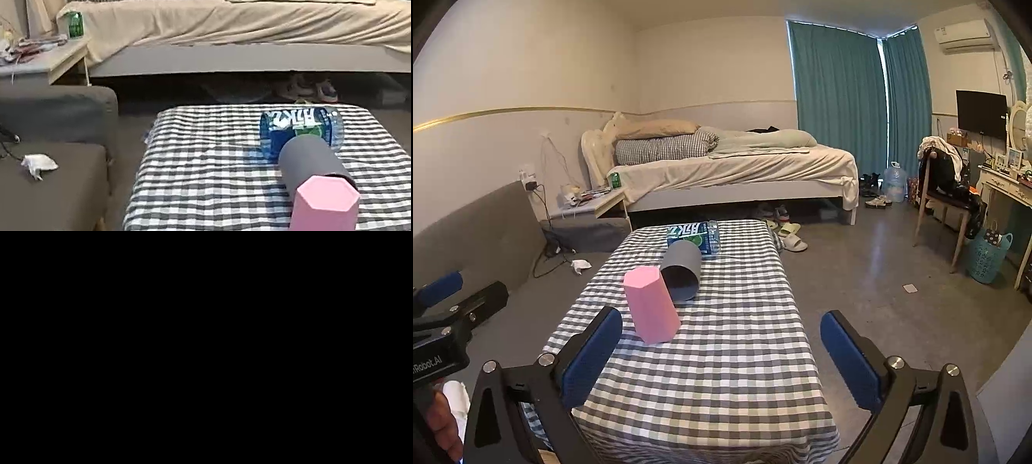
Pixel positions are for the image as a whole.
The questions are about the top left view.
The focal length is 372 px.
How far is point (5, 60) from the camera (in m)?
1.170
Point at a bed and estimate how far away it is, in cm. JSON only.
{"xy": [249, 20], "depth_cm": 167.6}
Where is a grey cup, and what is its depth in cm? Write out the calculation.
Pixel: (312, 161)
Opposite edges: (280, 171), (338, 157)
Apparent size = sqrt((338 - 280)^2 + (171 - 157)^2) = 60 px
Physical size ≈ 6.8 cm
Distance from the camera = focal length * physical size / apparent size = 372 * 6.8 / 60 = 42.2 cm
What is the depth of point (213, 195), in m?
0.445
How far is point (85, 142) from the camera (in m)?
1.004
